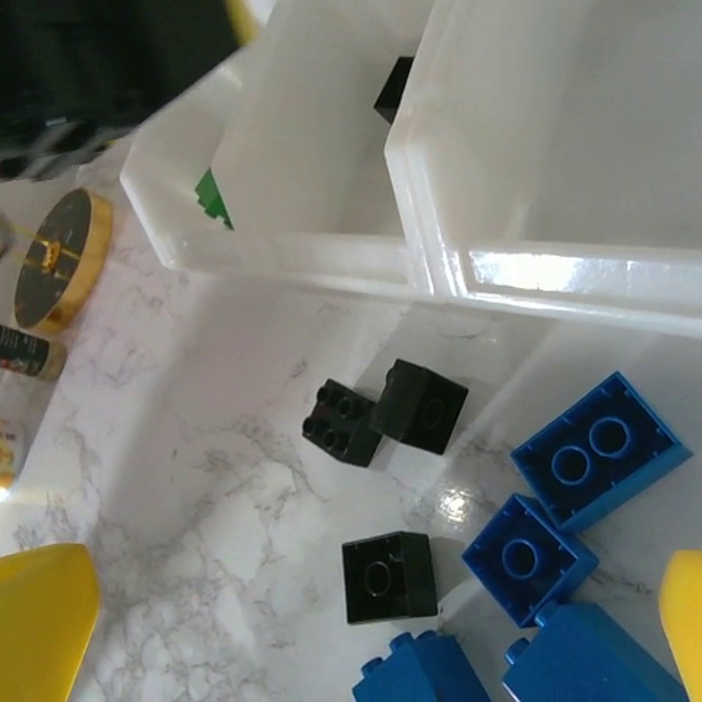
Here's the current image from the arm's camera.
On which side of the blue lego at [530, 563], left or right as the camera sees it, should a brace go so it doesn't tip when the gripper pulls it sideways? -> Left.
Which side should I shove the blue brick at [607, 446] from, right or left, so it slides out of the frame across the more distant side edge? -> Right.
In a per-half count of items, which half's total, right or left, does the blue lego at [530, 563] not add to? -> Left.
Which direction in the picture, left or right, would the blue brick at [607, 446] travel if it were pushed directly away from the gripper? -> Right.
